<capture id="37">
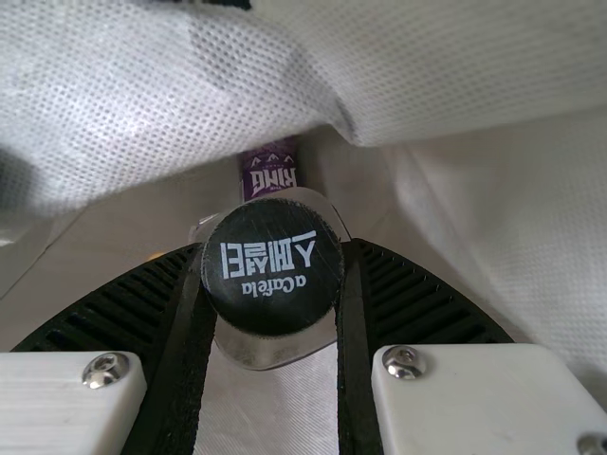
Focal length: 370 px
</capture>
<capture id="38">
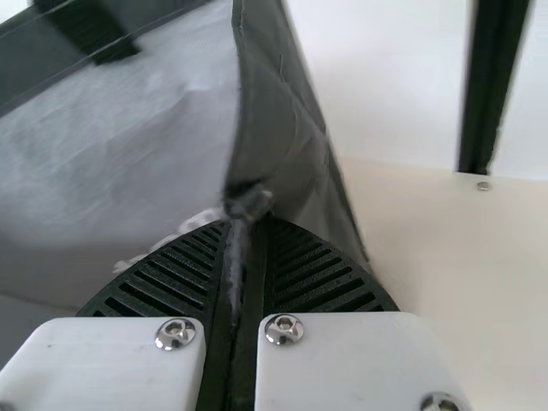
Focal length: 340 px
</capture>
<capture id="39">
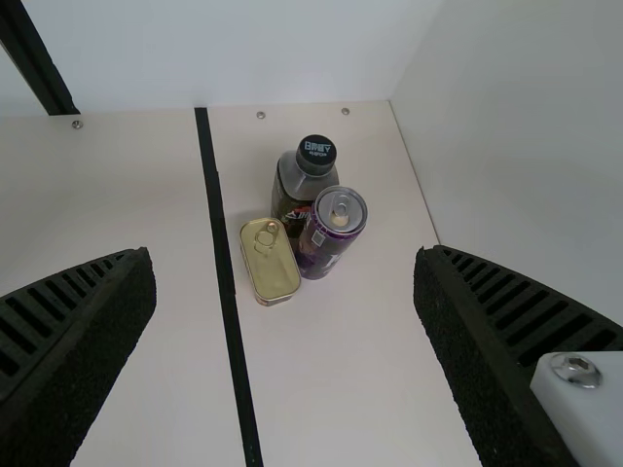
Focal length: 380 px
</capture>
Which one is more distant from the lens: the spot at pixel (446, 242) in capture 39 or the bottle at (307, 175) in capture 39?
The spot at pixel (446, 242) in capture 39.
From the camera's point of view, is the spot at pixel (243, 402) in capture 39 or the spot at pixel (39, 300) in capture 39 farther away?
The spot at pixel (243, 402) in capture 39.
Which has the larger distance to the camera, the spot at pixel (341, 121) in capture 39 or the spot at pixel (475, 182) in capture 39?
The spot at pixel (341, 121) in capture 39.
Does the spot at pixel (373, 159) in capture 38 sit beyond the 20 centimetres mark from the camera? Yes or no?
Yes.
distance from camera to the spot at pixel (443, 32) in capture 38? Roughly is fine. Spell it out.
Thirty-one centimetres.
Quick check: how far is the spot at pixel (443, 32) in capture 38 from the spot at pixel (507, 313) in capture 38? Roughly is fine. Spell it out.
Thirty centimetres.
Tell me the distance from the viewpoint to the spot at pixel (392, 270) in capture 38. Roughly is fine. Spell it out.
Forty-three centimetres.
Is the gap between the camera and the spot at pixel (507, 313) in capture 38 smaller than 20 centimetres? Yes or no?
No.
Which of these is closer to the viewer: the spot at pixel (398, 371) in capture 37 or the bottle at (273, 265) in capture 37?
The spot at pixel (398, 371) in capture 37.
